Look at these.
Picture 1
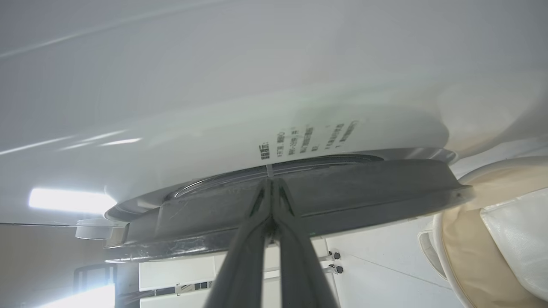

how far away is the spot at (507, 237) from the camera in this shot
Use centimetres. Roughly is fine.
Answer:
Approx. 33 cm
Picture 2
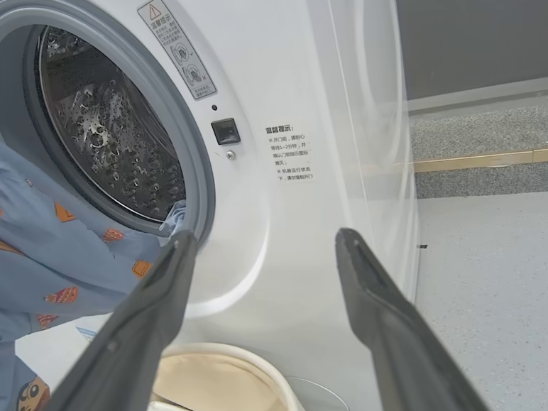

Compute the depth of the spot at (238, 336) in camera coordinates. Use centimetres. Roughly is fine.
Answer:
Approx. 46 cm
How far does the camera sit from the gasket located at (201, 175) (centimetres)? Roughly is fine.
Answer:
Approx. 34 cm
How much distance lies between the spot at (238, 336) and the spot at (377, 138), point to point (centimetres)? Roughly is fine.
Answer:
Approx. 30 cm
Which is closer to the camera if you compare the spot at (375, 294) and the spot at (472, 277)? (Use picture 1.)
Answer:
The spot at (472, 277)
